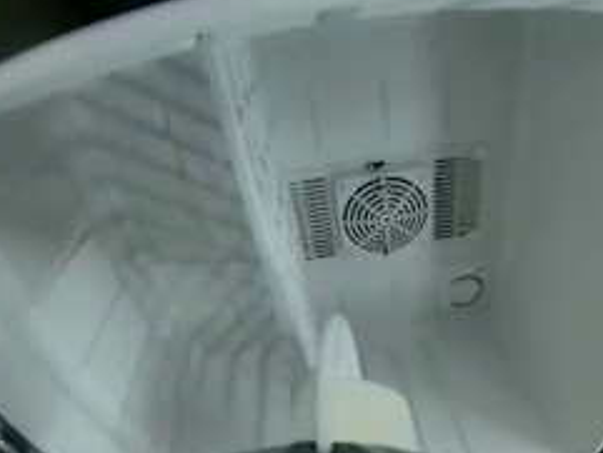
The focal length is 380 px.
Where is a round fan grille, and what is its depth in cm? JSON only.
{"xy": [384, 218], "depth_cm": 34.6}
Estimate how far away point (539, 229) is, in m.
0.317
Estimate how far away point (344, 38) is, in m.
0.259
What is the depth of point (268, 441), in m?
0.358
